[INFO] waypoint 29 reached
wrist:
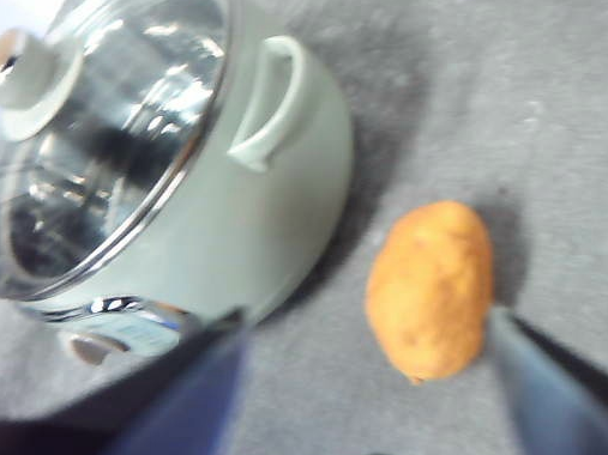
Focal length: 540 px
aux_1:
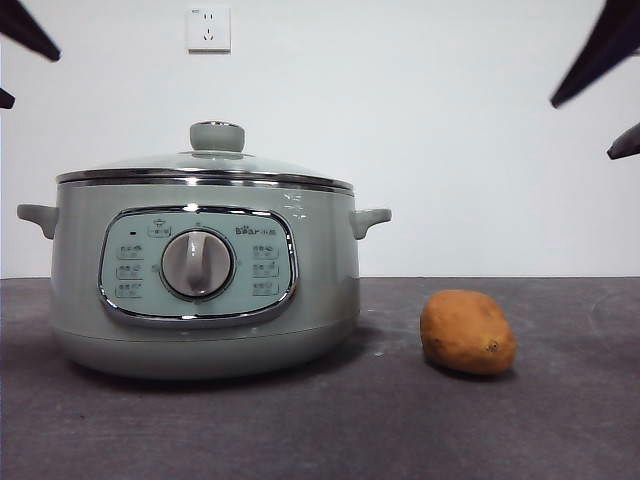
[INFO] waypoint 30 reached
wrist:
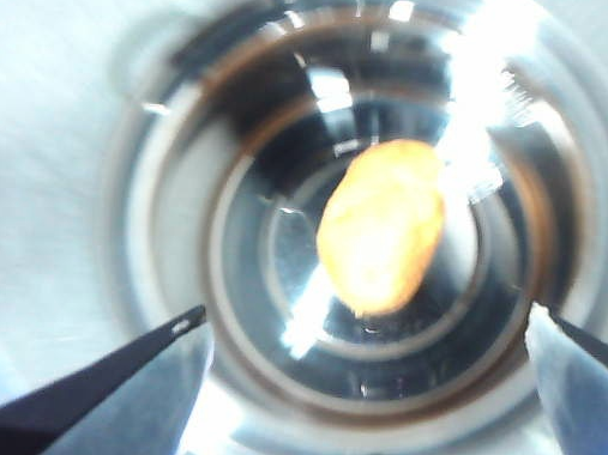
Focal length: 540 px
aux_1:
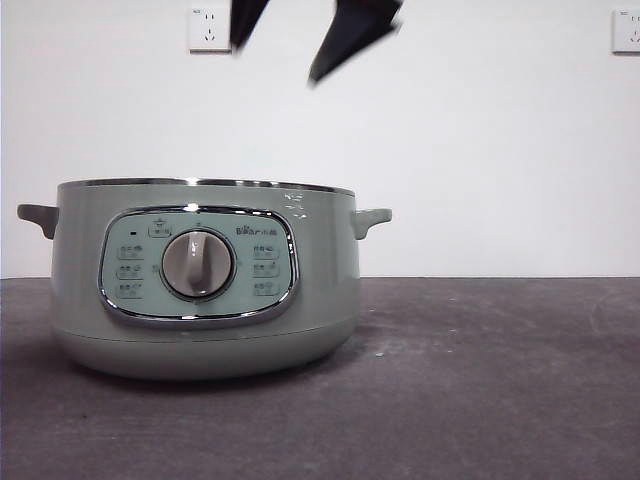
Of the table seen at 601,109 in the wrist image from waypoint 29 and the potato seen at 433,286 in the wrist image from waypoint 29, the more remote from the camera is the table.
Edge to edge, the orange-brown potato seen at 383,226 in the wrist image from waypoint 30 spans six centimetres.
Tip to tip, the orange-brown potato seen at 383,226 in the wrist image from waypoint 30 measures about nine centimetres.
